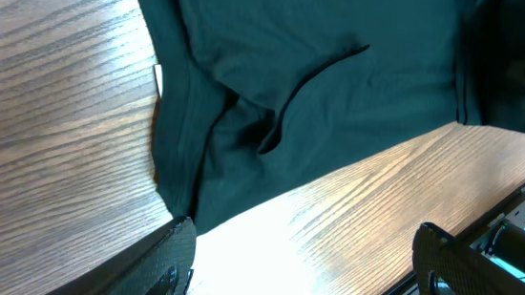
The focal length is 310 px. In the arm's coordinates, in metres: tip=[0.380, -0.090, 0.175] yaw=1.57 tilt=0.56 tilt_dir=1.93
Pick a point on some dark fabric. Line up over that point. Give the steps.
Dark fabric: pixel (334, 51)
Where the gripper would land: (191, 113)
Gap right in the image: about 0.137 m
Gap up in the image: about 0.046 m
Image right, in the arm's axes = (cos(yaw), sin(yaw)) = (cos(1.57), sin(1.57)) = (0.001, 1.000)
Image up, in the arm's axes = (-sin(yaw), cos(yaw)) = (-1.000, 0.001)
Move = gap right * image right + gap up * image up = 0.137 * (0.001, 1.000) + 0.046 * (-1.000, 0.001) = (-0.046, 0.137) m
Target = tip + move = (0.380, -0.090) + (-0.046, 0.137) = (0.334, 0.047) m
Length of the move = sqrt((-0.046)^2 + 0.137^2) = 0.145 m
Already lined up (within 0.02 m)? 0.145 >= 0.02, so no
